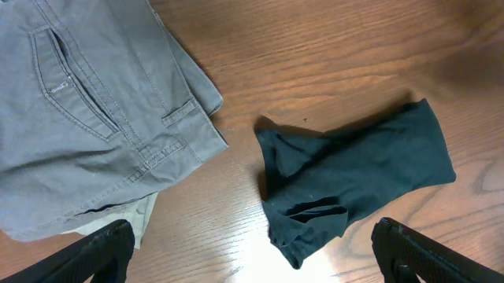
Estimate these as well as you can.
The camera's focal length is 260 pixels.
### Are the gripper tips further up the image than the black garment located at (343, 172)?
no

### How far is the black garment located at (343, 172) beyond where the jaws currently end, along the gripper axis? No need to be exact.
208 mm

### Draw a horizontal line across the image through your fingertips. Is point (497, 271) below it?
yes

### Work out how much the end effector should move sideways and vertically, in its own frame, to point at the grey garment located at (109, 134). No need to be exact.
152 mm to the left, then 38 mm down

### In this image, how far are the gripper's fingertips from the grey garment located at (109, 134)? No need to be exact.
232 mm

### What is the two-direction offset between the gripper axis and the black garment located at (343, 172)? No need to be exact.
116 mm to the right, then 108 mm down

